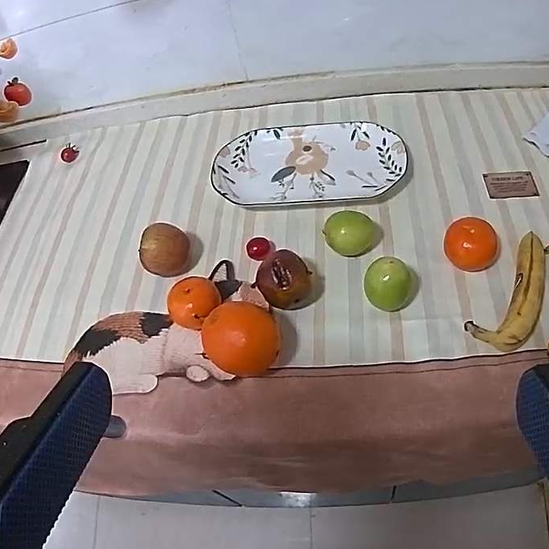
Q1. Tell me the distance from the camera to the orange round fruit at pixel (242, 334). (in centimeters) Number only.
A1. 48.3

Q2. Depth estimate for the brown label, please. (in centimeters) Number only.
A2. 65.3

Q3. Quick check: how far is the orange round fruit at pixel (242, 334) from the green round fruit at pixel (388, 280)? (in centimeters) Number only.
A3. 16.3

Q4. How far should the jaws open to grab the green round fruit at pixel (388, 280)? (in centimeters) Number only.
A4. 5.3

